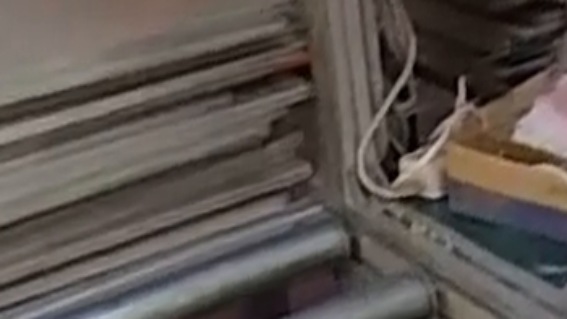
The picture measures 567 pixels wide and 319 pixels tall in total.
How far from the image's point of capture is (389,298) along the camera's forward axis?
1.16 meters

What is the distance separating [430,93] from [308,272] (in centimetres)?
28.4

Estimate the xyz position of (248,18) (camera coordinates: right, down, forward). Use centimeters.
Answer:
(-3.3, -13.5, 125.0)

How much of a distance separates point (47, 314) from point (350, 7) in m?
0.43

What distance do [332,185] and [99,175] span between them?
26.3 cm

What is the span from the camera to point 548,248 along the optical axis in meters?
1.19

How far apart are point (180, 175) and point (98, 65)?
14.6cm

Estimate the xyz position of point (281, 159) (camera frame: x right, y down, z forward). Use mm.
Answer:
(-2, 0, 1346)

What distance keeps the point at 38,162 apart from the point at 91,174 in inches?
2.01

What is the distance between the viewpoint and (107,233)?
1248mm

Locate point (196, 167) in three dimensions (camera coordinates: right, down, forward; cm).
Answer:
(-8.5, 0.8, 128.9)

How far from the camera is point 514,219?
1197mm

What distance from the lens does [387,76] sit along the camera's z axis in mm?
1312

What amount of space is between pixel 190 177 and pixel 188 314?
0.14 m

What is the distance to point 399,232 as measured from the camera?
48.89 inches

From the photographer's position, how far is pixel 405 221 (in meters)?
1.25

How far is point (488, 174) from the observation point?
1.19 m

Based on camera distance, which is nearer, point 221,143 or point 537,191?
point 537,191

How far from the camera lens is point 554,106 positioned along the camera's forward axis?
1.29 m

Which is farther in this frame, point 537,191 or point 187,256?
point 187,256

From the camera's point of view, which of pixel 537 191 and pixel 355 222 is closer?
pixel 537 191
